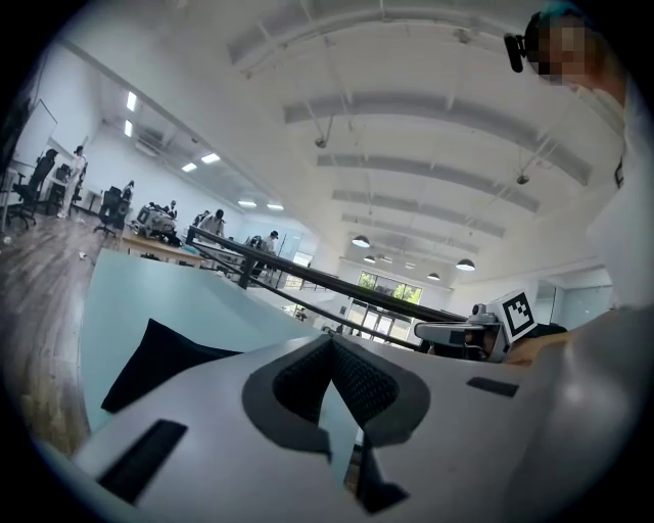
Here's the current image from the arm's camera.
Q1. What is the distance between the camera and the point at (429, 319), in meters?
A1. 0.74

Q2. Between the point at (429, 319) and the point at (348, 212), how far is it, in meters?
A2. 5.64

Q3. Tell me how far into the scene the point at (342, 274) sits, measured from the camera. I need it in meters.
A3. 6.57

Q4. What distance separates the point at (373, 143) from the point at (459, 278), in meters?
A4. 6.46

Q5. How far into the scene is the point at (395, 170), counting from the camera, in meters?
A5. 3.05

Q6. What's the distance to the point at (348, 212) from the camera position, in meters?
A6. 5.95

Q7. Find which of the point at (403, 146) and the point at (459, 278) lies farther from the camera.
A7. point at (459, 278)

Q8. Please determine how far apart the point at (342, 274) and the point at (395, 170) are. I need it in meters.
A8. 4.52

